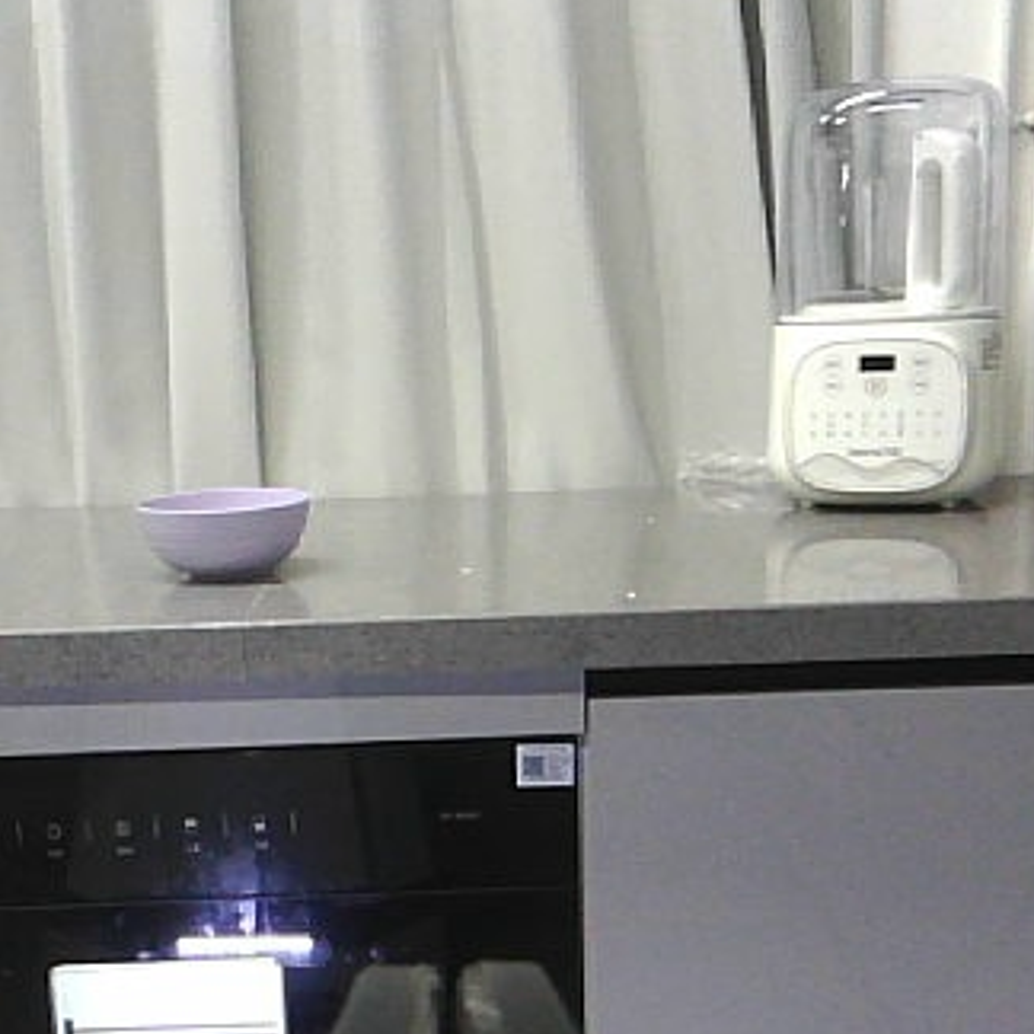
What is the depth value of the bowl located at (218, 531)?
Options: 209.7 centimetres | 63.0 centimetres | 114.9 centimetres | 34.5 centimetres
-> 114.9 centimetres
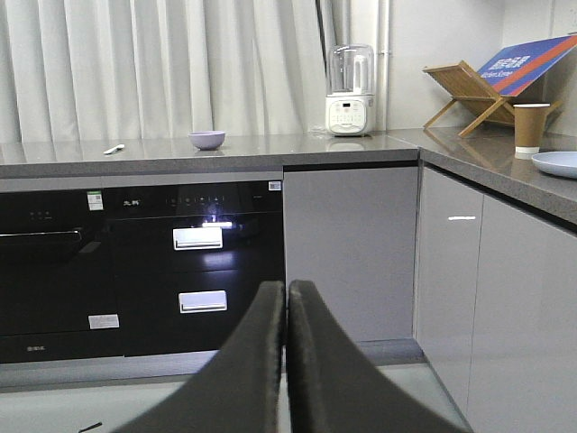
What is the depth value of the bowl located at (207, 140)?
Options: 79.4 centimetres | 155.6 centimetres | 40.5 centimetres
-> 155.6 centimetres
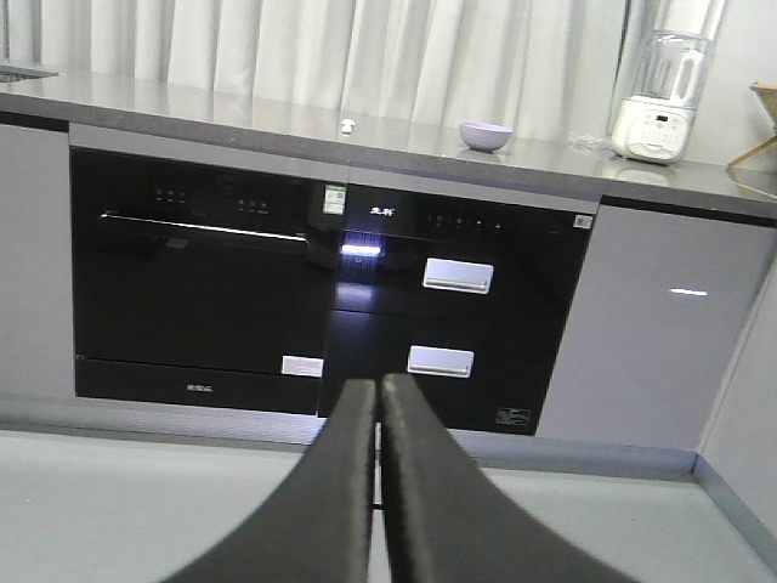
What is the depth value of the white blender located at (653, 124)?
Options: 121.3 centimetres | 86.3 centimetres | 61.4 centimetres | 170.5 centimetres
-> 170.5 centimetres
